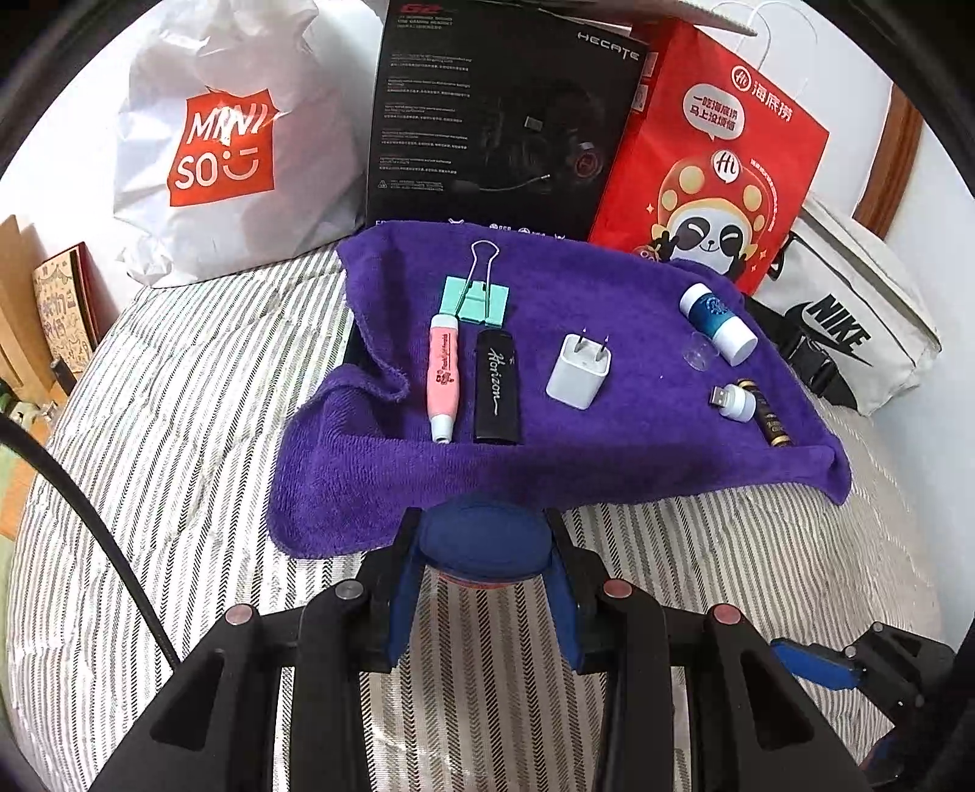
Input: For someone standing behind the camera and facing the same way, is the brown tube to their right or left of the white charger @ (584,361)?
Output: right
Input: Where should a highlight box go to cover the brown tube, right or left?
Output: right
